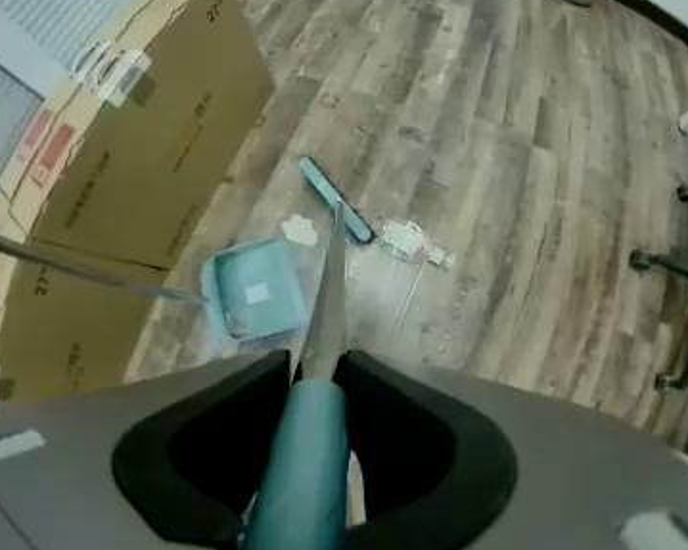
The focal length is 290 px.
### For this image, is the trash at <411, 242> less than 400 millimetres away from the camera? Return a boolean.
false

### How far does the point at <556, 60> sit from the dustpan at <255, 294>?
around 1288 millimetres

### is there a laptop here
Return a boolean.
false

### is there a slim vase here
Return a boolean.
false

